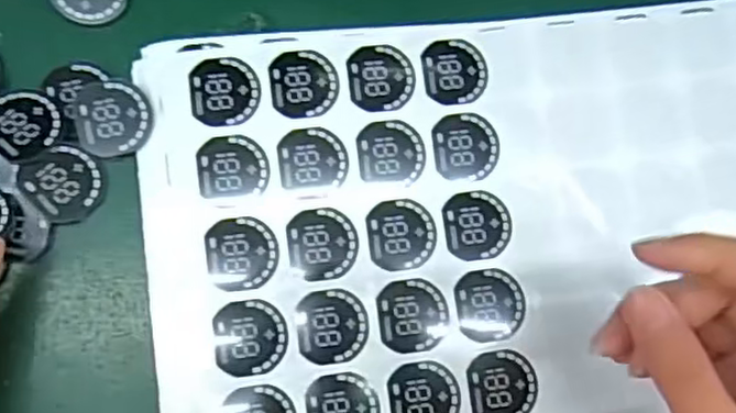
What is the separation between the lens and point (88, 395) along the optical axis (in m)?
0.293

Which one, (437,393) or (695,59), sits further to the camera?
(695,59)

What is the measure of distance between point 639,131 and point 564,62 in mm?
46

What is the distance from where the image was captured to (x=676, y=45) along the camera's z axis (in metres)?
0.334

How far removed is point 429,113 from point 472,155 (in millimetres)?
26

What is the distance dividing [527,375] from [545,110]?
115mm

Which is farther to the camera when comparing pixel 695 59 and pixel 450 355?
pixel 695 59

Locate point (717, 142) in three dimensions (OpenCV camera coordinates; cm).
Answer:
(15.8, -2.9, 32.9)

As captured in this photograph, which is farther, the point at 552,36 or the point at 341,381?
the point at 552,36

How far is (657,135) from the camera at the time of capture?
1.080ft

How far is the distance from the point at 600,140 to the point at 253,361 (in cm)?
17.8

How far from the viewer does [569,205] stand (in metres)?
0.322

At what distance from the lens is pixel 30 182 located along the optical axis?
295 millimetres

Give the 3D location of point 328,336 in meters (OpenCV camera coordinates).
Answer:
(-0.016, 0.053, 0.300)

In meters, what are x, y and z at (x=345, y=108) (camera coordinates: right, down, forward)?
(-0.009, -0.042, 0.313)

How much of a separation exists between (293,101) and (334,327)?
9.6 centimetres

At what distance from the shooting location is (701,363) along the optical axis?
225mm

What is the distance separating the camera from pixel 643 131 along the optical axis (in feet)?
1.081

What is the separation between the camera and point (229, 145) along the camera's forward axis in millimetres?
306

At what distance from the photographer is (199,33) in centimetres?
32.4

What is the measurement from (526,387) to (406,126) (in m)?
0.120
